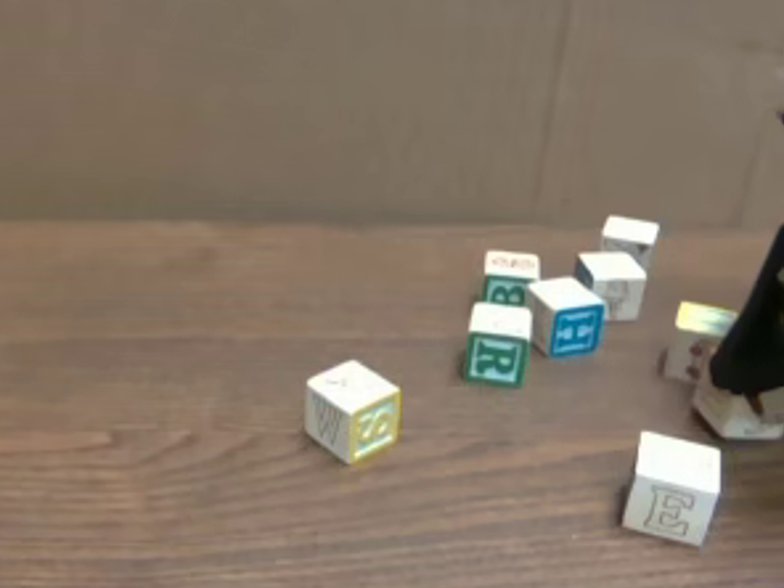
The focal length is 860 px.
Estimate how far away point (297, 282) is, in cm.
54.2
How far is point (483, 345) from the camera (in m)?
0.43
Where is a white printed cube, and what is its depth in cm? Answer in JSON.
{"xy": [679, 467], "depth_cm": 33.6}
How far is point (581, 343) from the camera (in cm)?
46.2
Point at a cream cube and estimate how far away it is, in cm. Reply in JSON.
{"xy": [607, 271], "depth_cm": 48.8}
